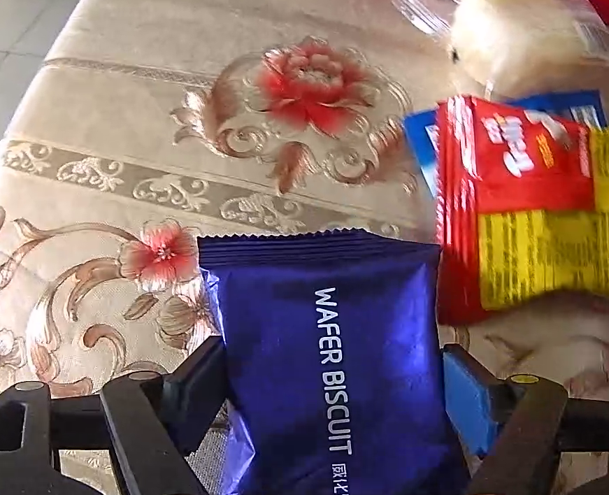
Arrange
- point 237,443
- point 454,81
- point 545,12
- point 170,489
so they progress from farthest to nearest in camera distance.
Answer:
point 454,81, point 545,12, point 237,443, point 170,489

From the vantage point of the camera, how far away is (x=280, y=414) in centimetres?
13.1

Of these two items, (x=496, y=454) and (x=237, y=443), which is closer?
(x=496, y=454)

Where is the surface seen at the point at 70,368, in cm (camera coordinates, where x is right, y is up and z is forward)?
(-8.0, -4.1, 16.2)

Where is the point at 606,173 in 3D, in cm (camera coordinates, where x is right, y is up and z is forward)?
(10.6, 2.6, 16.1)

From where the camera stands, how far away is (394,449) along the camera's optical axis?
12.7 centimetres

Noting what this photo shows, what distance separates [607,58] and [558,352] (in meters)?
0.123

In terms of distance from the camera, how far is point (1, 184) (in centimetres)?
19.2

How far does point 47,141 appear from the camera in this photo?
20.0 cm

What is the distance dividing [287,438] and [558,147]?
12.8cm

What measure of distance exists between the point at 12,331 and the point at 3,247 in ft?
0.114

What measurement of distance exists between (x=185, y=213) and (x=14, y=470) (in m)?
0.130

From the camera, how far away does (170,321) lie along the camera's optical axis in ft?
0.560

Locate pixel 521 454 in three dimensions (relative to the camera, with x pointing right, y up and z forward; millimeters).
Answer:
(32, -32, 70)

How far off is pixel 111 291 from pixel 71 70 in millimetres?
114

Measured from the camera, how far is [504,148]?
0.540ft

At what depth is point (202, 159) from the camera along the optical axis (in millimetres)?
196

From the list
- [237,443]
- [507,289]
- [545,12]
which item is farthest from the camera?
[545,12]

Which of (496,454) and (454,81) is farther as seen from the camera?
(454,81)

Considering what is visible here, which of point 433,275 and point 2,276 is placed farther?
point 2,276

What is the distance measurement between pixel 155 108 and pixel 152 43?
0.041m

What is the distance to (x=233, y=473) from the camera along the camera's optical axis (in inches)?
5.26

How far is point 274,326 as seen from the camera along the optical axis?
14.3 cm
